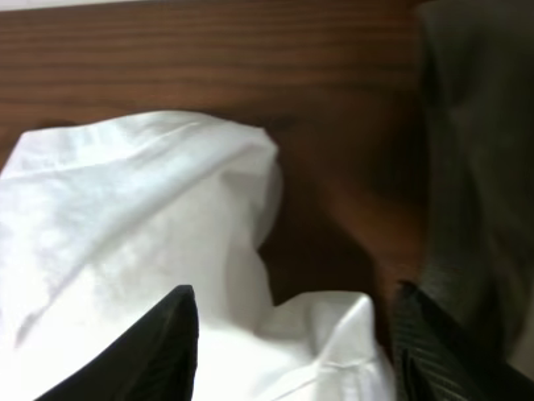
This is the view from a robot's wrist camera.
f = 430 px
Need the left-right offset of the white fabric at pixel (127, 214) wrt the fingertips. Use inches. -> 3 inches to the left
How far forward of the tool tip is the white fabric at pixel (127, 214), along the tool axis? Use inches. -> 4 inches
